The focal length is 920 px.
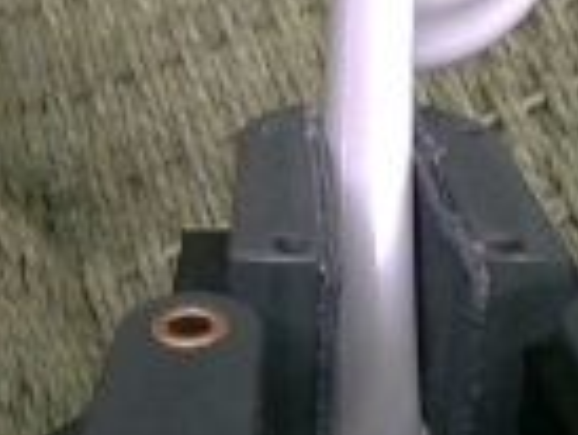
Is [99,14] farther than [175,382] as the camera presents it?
Yes

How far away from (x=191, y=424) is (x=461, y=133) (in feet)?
0.171

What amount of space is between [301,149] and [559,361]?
0.121ft

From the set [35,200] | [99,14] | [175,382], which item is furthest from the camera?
[99,14]

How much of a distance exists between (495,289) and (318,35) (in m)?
0.148

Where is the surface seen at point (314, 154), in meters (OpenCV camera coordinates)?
(0.003, -0.007, 0.097)

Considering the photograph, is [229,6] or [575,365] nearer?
[575,365]

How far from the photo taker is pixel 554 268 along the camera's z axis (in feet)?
0.258

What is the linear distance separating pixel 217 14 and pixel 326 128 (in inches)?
5.17

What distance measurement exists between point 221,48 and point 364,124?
0.131 meters

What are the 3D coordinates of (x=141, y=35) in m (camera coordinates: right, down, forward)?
(-0.037, -0.045, 0.224)

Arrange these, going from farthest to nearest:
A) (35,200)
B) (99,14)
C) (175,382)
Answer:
1. (99,14)
2. (35,200)
3. (175,382)

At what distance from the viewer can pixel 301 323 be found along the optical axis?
3.16 inches

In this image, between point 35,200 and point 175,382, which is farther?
point 35,200

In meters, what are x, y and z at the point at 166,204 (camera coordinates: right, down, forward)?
(-0.028, -0.003, 0.212)

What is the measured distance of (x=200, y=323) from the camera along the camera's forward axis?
0.248 ft

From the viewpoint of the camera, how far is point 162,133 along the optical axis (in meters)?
0.216

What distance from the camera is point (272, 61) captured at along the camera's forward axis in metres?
0.218

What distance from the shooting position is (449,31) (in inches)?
5.10

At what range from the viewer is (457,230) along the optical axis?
85 millimetres

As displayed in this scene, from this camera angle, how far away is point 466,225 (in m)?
0.084

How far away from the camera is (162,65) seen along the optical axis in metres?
0.221
